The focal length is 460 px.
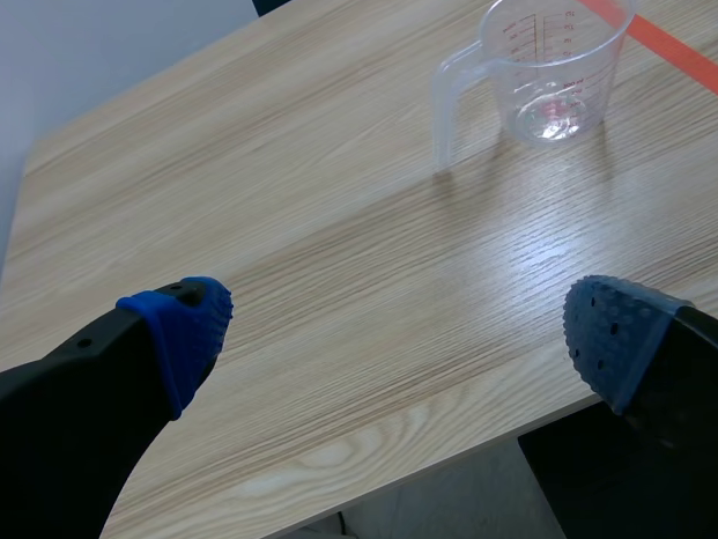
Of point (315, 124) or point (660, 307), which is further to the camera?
point (315, 124)

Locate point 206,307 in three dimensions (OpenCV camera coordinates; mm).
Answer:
(-34, 9, 103)

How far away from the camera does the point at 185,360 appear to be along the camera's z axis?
0.323ft

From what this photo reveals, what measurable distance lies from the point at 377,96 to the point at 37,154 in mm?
476

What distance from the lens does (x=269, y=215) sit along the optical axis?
40.2 cm

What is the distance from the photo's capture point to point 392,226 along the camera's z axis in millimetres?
351

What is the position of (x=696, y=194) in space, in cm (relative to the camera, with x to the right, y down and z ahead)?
(21.5, -4.8, 28.5)

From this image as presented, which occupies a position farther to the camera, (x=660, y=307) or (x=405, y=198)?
(x=405, y=198)

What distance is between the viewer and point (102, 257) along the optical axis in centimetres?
44.8

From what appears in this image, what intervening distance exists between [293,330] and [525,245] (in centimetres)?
17.4

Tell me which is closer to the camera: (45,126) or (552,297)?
(552,297)

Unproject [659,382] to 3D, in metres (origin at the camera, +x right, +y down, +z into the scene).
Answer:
(0.056, 0.021, 0.083)

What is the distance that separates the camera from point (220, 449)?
0.302 meters

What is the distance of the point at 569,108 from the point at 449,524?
0.833 m

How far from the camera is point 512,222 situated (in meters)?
0.319

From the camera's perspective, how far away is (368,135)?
41.4 cm

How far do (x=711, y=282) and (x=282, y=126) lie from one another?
1.247 ft

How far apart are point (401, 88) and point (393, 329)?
0.812 ft

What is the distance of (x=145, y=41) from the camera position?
674mm

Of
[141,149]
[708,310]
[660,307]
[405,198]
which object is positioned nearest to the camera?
[660,307]

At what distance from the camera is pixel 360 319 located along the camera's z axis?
0.319m

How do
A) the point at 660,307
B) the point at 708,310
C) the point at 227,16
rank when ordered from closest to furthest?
the point at 660,307 → the point at 708,310 → the point at 227,16

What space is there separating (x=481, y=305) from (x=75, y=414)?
10.08 inches
